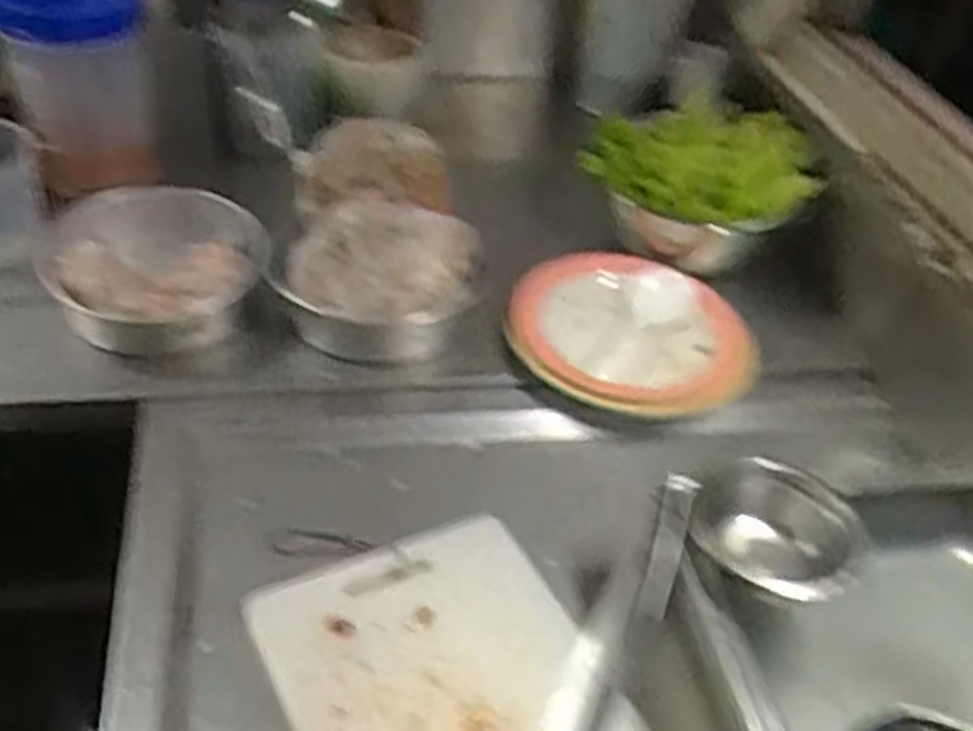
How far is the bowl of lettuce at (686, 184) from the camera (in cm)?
122.3
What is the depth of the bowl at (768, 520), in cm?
74.4
